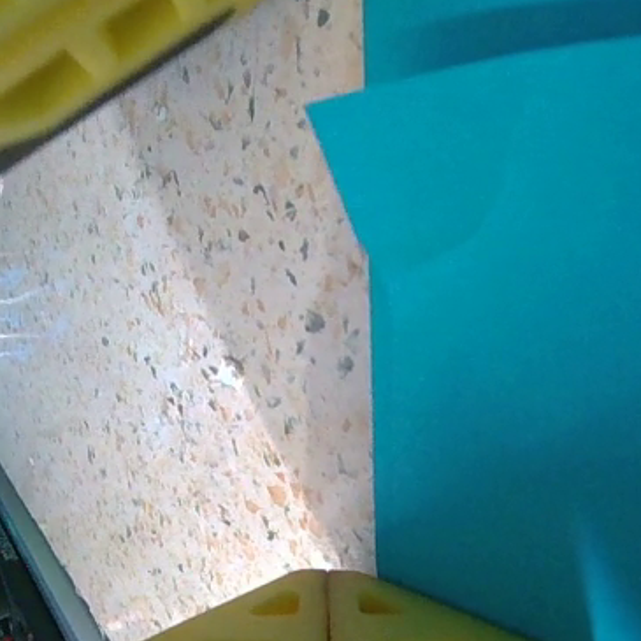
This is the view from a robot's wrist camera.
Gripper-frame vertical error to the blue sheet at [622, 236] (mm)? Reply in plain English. The up/down offset of the blue sheet at [622, 236] from the tool axis, in the gripper frame, is 56 millimeters up.
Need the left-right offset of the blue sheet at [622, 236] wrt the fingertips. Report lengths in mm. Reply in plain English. The left-right offset of the blue sheet at [622, 236] with respect to the end effector is 24 millimeters to the right.
